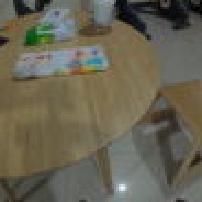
<question>Which is at a greater distance from the camera, the round wooden table at column 18, row 117 or the pale tiled floor at column 132, row 183?</question>
<answer>The pale tiled floor</answer>
<question>Which is at a greater distance from the camera, pixel column 130, row 179 or pixel column 0, row 128?</question>
<answer>Pixel column 130, row 179</answer>
<question>Which is at a greater distance from the camera, pixel column 124, row 141 or pixel column 183, row 60?</question>
<answer>Pixel column 183, row 60</answer>
<question>Which is at a greater distance from the camera, pixel column 58, row 137 or pixel column 135, row 110?</question>
<answer>Pixel column 135, row 110</answer>
